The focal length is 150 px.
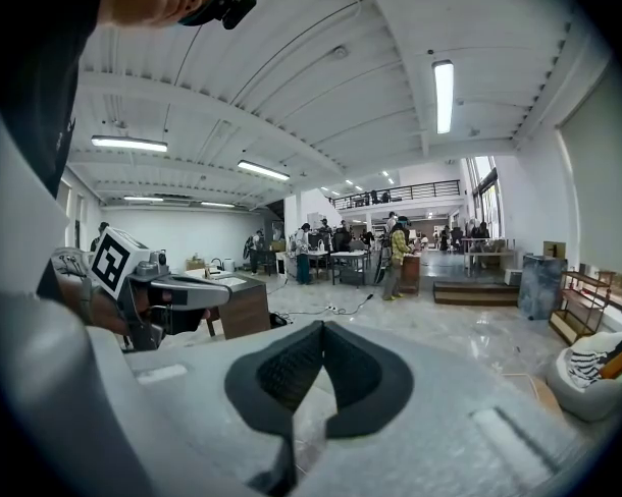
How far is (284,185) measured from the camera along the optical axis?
179.63 inches

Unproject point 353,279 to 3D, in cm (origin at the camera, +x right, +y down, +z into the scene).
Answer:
(103.9, 77.1, 366.2)

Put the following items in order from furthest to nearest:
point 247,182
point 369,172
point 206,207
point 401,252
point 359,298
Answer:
point 206,207 → point 247,182 → point 369,172 → point 359,298 → point 401,252

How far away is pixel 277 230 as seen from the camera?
5510 mm

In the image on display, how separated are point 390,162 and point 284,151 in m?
2.210

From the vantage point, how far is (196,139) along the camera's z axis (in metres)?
1.940

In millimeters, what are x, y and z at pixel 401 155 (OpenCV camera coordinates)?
(1854, -1943, 2593)

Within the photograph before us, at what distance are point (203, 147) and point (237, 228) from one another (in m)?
3.556

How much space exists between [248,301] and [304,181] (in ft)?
12.821

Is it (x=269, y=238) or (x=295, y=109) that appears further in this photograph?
(x=269, y=238)

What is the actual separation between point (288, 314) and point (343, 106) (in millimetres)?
3133

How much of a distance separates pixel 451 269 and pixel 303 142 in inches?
163.92

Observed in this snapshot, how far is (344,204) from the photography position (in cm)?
562.4

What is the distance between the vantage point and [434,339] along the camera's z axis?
1.256 m

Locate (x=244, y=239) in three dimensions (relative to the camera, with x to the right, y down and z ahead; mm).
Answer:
(-2513, -321, 5562)

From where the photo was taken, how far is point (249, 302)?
4.399 ft

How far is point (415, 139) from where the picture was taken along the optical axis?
2.028 meters

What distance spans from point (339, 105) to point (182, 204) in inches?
222.25

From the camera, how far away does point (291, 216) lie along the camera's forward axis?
16.925 feet

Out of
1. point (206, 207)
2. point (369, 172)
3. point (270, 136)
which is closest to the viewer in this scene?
point (270, 136)

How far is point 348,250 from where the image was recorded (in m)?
4.103

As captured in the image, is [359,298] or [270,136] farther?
[359,298]

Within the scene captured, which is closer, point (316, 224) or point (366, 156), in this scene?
point (366, 156)
